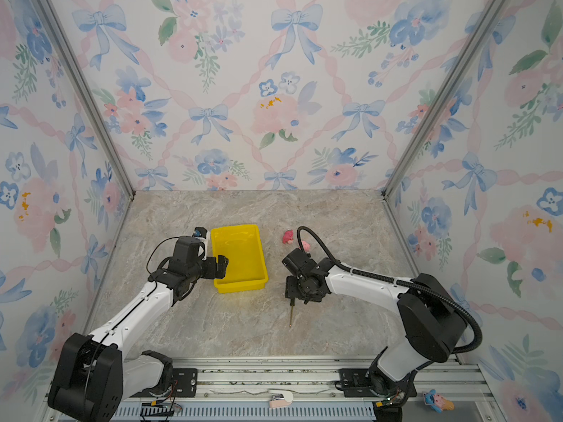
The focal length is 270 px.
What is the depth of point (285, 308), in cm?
89.2
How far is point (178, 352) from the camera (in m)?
0.81
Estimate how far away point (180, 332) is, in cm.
84.6
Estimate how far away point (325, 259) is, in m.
0.68
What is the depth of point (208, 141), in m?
1.06
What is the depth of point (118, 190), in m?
1.18
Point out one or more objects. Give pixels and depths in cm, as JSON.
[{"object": "white pink clip", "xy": [280, 398], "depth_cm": 71.7}, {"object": "dark pink small toy", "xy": [288, 237], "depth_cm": 103.0}]
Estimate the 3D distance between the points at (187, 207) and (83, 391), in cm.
82.1
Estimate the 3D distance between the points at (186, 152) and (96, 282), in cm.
60.5
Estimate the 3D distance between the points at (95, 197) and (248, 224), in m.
0.59
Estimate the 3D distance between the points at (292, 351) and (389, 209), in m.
0.78
